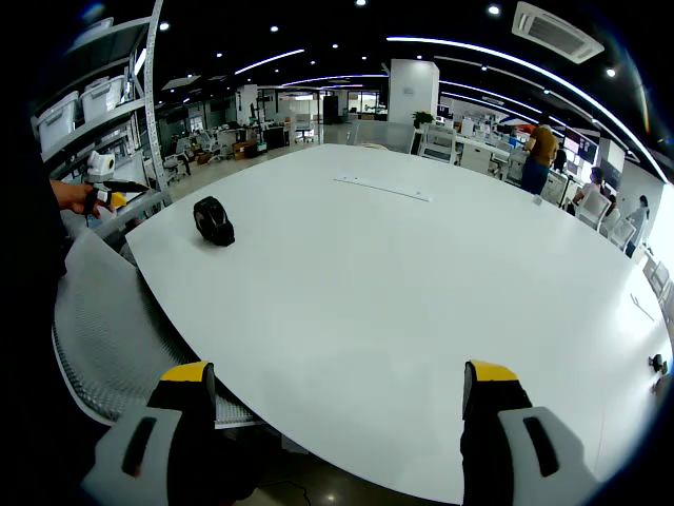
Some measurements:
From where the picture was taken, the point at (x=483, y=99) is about 3878 millimeters away.
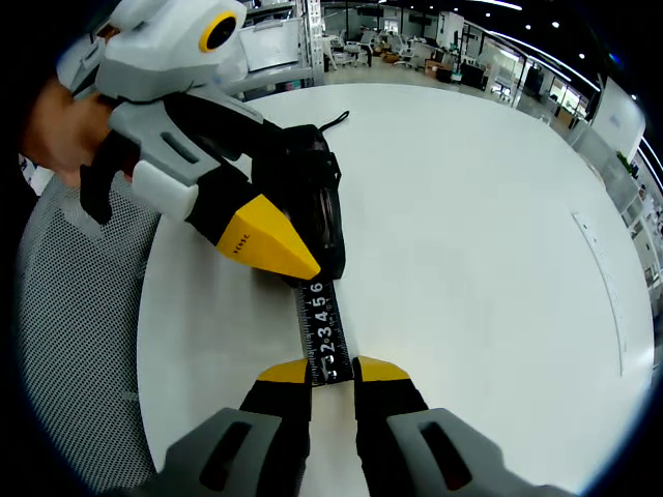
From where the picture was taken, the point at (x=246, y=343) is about 132 millimeters away.
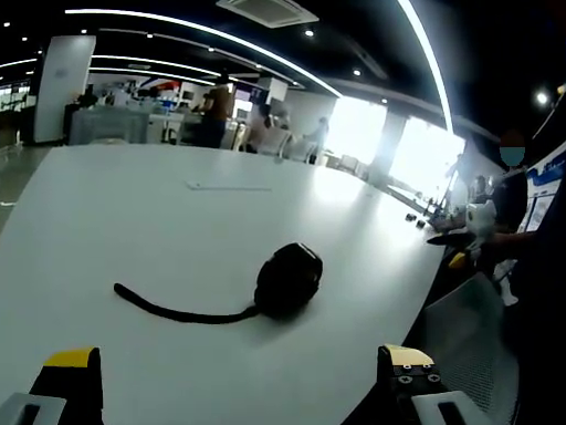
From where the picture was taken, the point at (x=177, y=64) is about 4829 millimeters away.
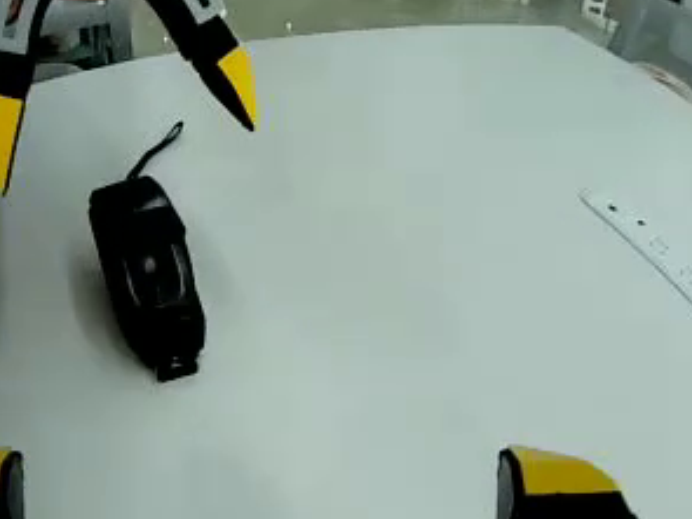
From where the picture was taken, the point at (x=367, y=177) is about 425 millimeters away.
